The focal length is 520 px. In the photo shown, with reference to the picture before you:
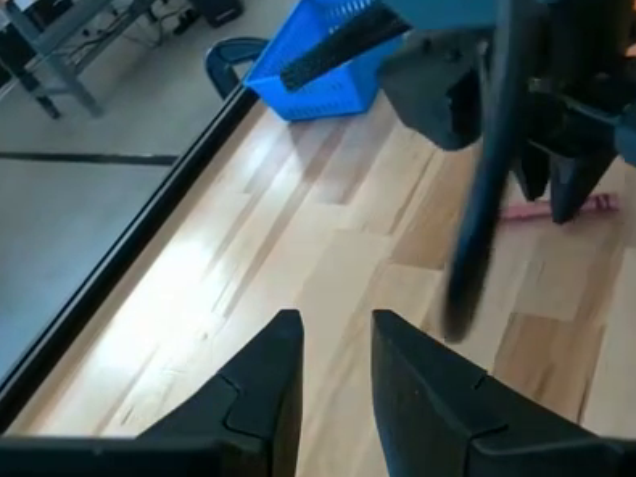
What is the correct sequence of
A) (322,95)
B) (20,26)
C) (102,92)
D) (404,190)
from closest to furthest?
(404,190), (322,95), (20,26), (102,92)

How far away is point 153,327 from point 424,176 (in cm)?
22.9

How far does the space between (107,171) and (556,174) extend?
272.0 centimetres

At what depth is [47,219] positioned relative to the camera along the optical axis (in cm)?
259.6

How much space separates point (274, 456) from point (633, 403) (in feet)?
0.742

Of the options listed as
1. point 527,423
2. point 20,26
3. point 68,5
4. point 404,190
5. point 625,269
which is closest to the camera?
point 527,423

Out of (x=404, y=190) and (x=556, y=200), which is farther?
(x=404, y=190)

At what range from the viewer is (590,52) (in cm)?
21.7

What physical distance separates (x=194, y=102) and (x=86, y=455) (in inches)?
115.40

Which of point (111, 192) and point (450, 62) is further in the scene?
point (111, 192)

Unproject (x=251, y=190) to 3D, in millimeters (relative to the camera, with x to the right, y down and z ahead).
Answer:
(-58, -41, 452)

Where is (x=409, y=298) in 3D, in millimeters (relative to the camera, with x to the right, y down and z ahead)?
(53, 36, 310)

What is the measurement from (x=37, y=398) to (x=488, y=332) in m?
0.334

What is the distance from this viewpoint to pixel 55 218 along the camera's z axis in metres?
2.574

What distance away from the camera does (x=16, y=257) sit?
8.159 ft

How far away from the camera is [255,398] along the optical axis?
66 millimetres

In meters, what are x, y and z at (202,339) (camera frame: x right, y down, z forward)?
(-0.081, 0.070, 0.359)

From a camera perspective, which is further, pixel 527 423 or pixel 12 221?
pixel 12 221

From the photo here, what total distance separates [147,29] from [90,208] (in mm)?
1944

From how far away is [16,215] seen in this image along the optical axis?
2804 mm

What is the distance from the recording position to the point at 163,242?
457 mm

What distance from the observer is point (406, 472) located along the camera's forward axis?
8.0cm

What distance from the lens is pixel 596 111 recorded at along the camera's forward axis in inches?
8.29
